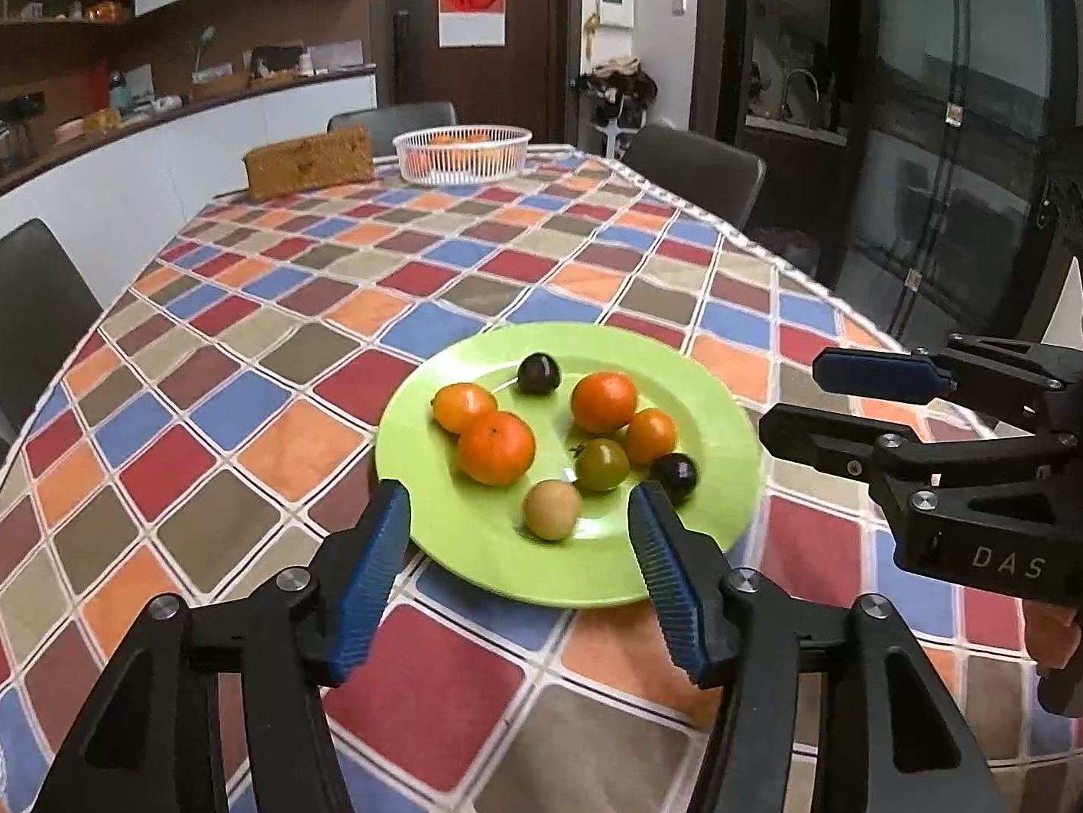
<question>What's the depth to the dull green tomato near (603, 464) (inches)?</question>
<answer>9.2</answer>
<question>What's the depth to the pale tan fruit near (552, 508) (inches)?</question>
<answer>8.3</answer>
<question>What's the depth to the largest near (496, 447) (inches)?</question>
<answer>9.1</answer>
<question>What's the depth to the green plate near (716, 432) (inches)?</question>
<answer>10.3</answer>
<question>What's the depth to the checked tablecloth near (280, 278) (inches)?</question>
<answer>18.5</answer>
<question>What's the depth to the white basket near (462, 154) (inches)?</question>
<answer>28.7</answer>
